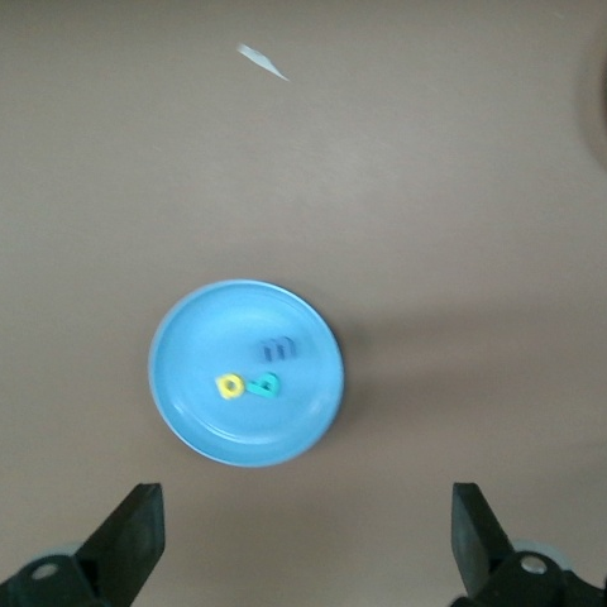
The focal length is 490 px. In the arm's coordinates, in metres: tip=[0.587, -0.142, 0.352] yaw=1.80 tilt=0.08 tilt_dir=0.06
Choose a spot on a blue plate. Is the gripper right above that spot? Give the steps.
Blue plate: at (244, 363)
Where the gripper would land: (335, 312)
Error right in the picture: about -0.097 m
Error up in the picture: about -0.052 m
Picture right, in the arm's axes = (cos(yaw), sin(yaw)) = (cos(1.80), sin(1.80)) = (-0.227, 0.974)
Picture up, in the arm's axes = (-sin(yaw), cos(yaw)) = (-0.974, -0.227)
Move = error right * picture right + error up * picture up = -0.097 * (-0.227, 0.974) + (-0.052) * (-0.974, -0.227) = (0.073, -0.083) m
New position = tip + move = (0.587, -0.142) + (0.073, -0.083) = (0.660, -0.225) m
Length of the move = sqrt(0.073^2 + (-0.083)^2) = 0.111 m
Lined up (within 0.02 m)? 0.111 >= 0.02, so no
